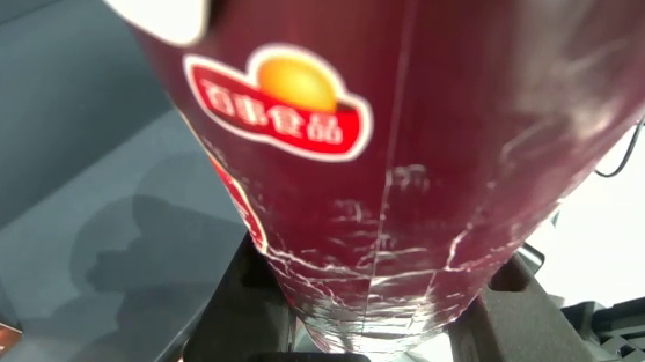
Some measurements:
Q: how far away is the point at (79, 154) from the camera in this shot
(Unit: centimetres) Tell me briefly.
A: The point at (79, 154) sits 26.9 centimetres from the camera.
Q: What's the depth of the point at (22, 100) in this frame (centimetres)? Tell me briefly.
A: From where the picture was taken, the point at (22, 100) is about 28.1 centimetres away.
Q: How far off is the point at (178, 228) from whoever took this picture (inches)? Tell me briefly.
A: From the viewpoint of this photo, the point at (178, 228) is 10.2 inches away.
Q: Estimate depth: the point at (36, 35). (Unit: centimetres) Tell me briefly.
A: Looking through the camera, the point at (36, 35) is about 31.4 centimetres away.
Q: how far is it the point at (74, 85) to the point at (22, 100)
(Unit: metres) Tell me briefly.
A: Measured point to point, the point at (74, 85) and the point at (22, 100) are 0.035 metres apart.
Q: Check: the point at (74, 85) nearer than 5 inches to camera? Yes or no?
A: No.
